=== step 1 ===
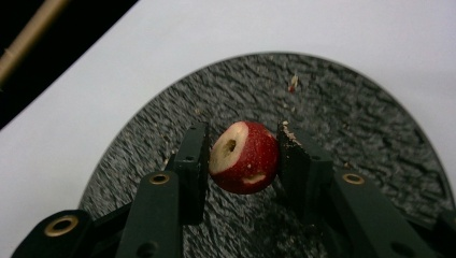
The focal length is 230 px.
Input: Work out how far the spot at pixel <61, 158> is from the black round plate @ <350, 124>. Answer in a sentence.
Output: In the real scene, the spot at pixel <61, 158> and the black round plate @ <350, 124> are separated by 28.3 cm, point to point.
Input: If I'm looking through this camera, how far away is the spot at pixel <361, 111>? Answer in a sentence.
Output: The picture puts the spot at pixel <361, 111> at a depth of 12.4 cm.
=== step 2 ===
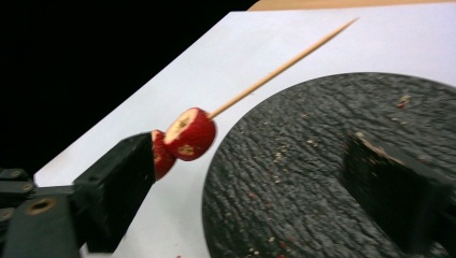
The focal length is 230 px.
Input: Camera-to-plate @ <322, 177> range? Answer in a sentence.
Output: From the lens, the plate @ <322, 177> is about 17.7 cm away.
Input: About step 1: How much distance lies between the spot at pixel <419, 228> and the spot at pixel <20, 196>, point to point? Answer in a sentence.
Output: The segment joining the spot at pixel <419, 228> and the spot at pixel <20, 196> has a length of 33.0 cm.
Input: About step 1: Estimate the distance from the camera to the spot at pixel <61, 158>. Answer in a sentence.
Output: The camera's distance to the spot at pixel <61, 158> comes out to 25.5 cm.
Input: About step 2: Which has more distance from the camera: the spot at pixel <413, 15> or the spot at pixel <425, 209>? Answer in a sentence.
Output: Of the spot at pixel <425, 209> and the spot at pixel <413, 15>, the more distant from the viewpoint is the spot at pixel <413, 15>.
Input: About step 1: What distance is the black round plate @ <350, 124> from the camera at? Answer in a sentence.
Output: The camera's distance to the black round plate @ <350, 124> comes out to 12.5 cm.
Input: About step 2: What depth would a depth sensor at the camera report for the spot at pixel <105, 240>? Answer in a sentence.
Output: Measured from the camera, the spot at pixel <105, 240> is 6.7 cm away.
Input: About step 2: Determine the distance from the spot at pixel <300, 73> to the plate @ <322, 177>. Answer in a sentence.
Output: In the real scene, the spot at pixel <300, 73> and the plate @ <322, 177> are separated by 15.1 cm, point to point.
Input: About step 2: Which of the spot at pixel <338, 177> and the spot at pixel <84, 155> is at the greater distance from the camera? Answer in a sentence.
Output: Comparing the spot at pixel <84, 155> and the spot at pixel <338, 177>, the more distant object is the spot at pixel <84, 155>.
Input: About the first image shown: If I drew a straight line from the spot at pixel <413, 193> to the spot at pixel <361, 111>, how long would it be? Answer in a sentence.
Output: A string stretched from the spot at pixel <413, 193> to the spot at pixel <361, 111> would measure 4.7 cm.
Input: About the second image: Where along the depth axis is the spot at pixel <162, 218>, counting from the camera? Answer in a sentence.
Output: The spot at pixel <162, 218> lies at roughly 23.0 cm from the camera.
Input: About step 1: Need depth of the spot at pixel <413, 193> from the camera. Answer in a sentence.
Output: In camera coordinates, the spot at pixel <413, 193> has a depth of 9.4 cm.
